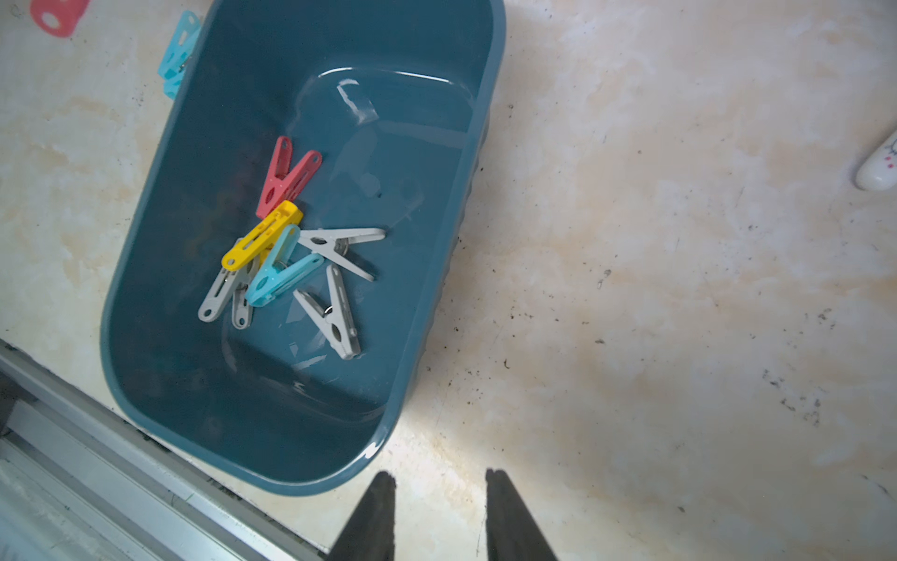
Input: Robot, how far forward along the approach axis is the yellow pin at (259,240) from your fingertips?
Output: 125 mm
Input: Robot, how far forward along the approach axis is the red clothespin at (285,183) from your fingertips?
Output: 153 mm
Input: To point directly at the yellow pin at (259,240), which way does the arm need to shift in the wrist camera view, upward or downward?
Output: up
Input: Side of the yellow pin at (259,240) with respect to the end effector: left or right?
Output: left
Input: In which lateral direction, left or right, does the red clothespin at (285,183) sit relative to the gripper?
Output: left
